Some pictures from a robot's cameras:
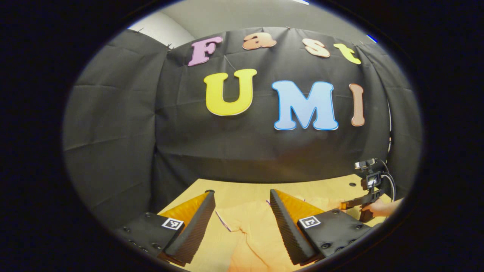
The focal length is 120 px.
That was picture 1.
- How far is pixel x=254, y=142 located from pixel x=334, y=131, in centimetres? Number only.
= 52.7
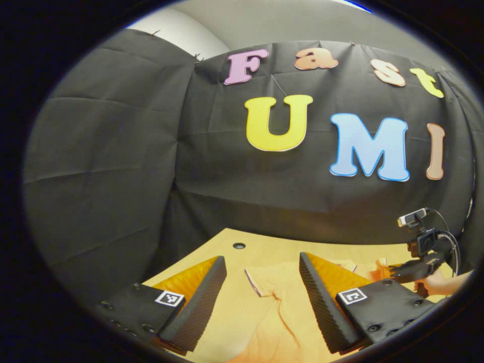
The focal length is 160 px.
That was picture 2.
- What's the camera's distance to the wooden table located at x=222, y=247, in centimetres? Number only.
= 67.3
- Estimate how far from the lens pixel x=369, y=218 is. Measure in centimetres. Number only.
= 57.3
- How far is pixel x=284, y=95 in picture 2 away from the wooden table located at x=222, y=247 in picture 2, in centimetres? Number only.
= 95.2
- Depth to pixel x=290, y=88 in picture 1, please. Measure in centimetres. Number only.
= 65.2
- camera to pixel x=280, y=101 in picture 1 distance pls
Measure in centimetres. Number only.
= 67.2
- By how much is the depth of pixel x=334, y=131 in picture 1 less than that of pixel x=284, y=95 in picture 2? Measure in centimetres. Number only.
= 16.7
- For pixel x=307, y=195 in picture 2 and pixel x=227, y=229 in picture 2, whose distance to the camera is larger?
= pixel x=227, y=229 in picture 2
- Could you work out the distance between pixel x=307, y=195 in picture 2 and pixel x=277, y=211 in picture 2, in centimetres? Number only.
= 16.5
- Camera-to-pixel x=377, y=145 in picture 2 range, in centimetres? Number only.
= 54.0
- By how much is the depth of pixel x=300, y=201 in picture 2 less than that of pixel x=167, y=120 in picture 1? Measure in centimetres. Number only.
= 12.6
